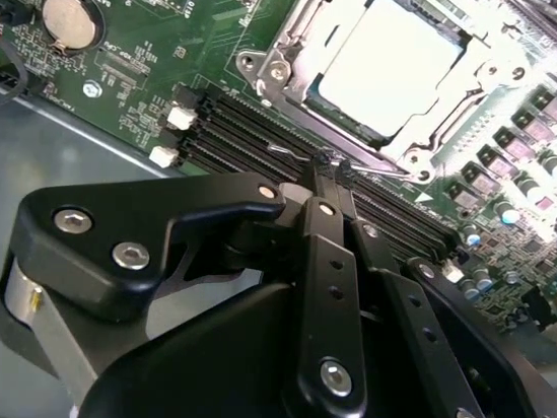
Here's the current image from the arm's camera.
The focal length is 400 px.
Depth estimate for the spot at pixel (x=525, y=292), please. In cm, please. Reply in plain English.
The photo places the spot at pixel (x=525, y=292) at a depth of 22.0 cm.
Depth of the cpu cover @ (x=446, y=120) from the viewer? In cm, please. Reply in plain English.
The camera's distance to the cpu cover @ (x=446, y=120) comes out to 16.5 cm.
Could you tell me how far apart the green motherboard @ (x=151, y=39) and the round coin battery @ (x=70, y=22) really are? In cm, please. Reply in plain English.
From the green motherboard @ (x=151, y=39) to the round coin battery @ (x=70, y=22) it is 3.0 cm.
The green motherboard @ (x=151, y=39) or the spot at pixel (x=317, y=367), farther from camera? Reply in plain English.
Comparing the spot at pixel (x=317, y=367) and the green motherboard @ (x=151, y=39), the more distant object is the green motherboard @ (x=151, y=39).
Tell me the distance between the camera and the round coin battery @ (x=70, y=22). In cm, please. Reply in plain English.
The range from the camera to the round coin battery @ (x=70, y=22) is 15.6 cm.
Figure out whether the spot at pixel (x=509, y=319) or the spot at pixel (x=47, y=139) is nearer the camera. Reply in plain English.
Of the spot at pixel (x=47, y=139) and the spot at pixel (x=509, y=319), the one in front from the camera's view is the spot at pixel (x=47, y=139).
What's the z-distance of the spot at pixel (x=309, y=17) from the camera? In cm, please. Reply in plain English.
The camera depth at the spot at pixel (x=309, y=17) is 14.8 cm.
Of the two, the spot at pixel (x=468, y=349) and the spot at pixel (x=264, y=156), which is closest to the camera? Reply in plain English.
Of the spot at pixel (x=468, y=349) and the spot at pixel (x=264, y=156), the one in front from the camera's view is the spot at pixel (x=468, y=349).
